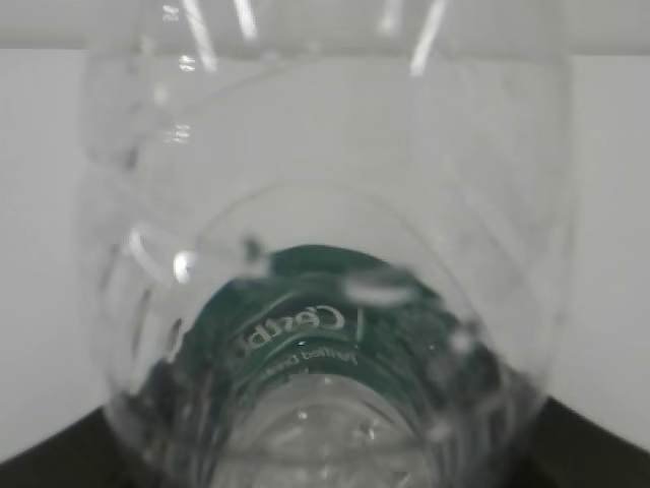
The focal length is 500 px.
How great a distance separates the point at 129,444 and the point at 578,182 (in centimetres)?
26.3

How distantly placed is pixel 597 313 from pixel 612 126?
0.506 ft

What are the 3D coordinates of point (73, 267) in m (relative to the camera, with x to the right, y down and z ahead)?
(-0.119, 0.020, 0.235)

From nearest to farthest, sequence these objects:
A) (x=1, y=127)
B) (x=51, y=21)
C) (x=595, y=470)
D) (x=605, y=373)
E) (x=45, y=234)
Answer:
(x=595, y=470), (x=605, y=373), (x=45, y=234), (x=1, y=127), (x=51, y=21)

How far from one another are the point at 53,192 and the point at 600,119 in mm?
328

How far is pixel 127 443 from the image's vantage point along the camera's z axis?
0.224ft

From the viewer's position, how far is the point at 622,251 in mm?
229

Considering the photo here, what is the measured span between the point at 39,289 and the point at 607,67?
386 millimetres

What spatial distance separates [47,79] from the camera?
0.385m

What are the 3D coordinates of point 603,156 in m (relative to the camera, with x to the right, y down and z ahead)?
(0.156, -0.039, 0.284)

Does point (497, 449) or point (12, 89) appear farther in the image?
point (12, 89)

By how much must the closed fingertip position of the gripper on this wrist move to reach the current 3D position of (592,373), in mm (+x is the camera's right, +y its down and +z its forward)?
(96, 27, 59)

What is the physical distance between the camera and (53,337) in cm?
20.6

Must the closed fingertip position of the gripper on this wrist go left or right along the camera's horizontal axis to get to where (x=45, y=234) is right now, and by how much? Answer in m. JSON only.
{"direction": "left", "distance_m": 0.141}

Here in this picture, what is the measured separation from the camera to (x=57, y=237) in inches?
9.92

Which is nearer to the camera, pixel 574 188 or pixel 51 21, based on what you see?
pixel 574 188

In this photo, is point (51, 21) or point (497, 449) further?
point (51, 21)

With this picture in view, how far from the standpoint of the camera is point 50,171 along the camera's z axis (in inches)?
11.59

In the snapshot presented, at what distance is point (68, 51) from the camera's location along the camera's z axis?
0.422 metres

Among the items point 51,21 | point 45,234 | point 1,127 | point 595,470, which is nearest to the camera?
point 595,470

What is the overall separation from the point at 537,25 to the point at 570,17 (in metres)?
0.027

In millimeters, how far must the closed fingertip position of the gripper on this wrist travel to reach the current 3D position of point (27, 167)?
258

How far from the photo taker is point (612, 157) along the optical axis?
283 millimetres

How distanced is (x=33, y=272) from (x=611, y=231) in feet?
0.897

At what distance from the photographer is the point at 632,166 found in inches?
10.90

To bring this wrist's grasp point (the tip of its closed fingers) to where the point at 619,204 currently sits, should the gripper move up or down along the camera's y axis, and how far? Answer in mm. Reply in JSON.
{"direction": "up", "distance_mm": 36}

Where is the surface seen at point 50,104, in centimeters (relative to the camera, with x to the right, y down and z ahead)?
(-19.6, -8.6, 35.6)
